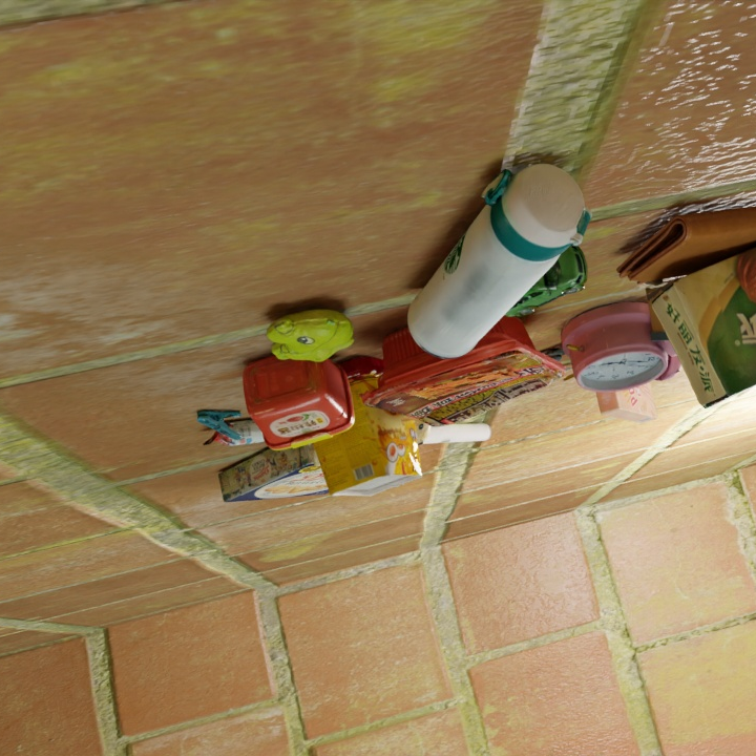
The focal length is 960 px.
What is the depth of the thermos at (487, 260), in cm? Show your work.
Edge pixels: (412, 338), (574, 178)
Actual span across the line of sight ≈ 17.3 cm
Span in the image = √((574 - 412)² + (338 - 178)²) = 228 px
Depth = focal length × actual span / span in the image = 960 × 17.3 / 228 = 72.8 cm
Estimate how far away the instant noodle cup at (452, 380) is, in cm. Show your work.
Edge pixels: (366, 395), (565, 375)
Actual span across the line of sight ≈ 19.6 cm
Span in the image = √((565 - 366)² + (395 - 375)²) = 200 px
Depth = focal length × actual span / span in the image = 960 × 19.6 / 200 = 94.1 cm
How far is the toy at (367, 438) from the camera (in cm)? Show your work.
Edge pixels: (313, 444), (418, 447)
Actual span across the line of sight ≈ 12.6 cm
Span in the image = √((418 - 313)² + (447 - 444)²) = 105 px
Depth = focal length × actual span / span in the image = 960 × 12.6 / 105 = 115.2 cm
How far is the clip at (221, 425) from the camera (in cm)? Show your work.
Edge pixels: (196, 412), (241, 415)
Actual span across the line of sight ≈ 4.8 cm
Span in the image = √((241 - 196)² + (415 - 412)²) = 45 px
Depth = focal length × actual span / span in the image = 960 × 4.8 / 45 = 102.4 cm
